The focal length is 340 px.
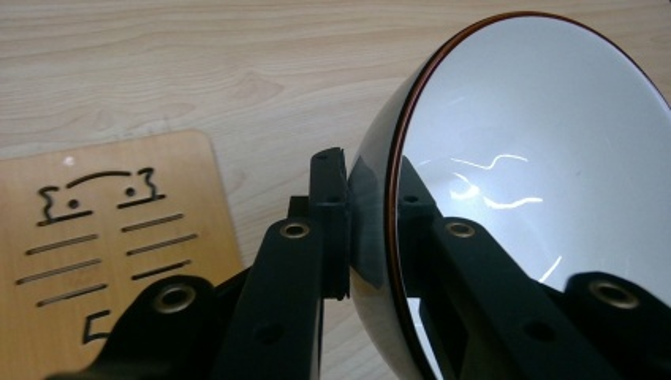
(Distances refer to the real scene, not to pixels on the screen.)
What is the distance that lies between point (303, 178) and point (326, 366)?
0.130 meters

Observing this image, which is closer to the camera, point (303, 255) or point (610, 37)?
point (303, 255)

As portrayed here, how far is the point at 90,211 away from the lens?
8.14 inches

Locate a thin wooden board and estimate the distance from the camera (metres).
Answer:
(102,238), 0.205 metres

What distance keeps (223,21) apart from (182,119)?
0.302ft

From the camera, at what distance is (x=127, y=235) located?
0.209 metres

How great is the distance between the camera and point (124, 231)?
20.9 cm

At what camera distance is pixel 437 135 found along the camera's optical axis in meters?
0.151

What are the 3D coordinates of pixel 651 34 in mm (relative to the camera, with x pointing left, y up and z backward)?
(-426, 211, -462)

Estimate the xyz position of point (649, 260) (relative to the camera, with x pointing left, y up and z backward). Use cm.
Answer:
(-13.1, -2.9, -14.3)

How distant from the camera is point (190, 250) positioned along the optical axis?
0.711ft

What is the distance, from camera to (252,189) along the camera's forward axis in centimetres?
24.2

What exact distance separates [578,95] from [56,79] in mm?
301

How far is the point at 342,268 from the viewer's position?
0.279 ft

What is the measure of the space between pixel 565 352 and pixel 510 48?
0.113m

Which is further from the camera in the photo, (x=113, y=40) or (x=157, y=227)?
(x=113, y=40)

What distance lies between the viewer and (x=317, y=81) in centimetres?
28.1

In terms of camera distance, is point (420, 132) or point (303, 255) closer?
point (303, 255)
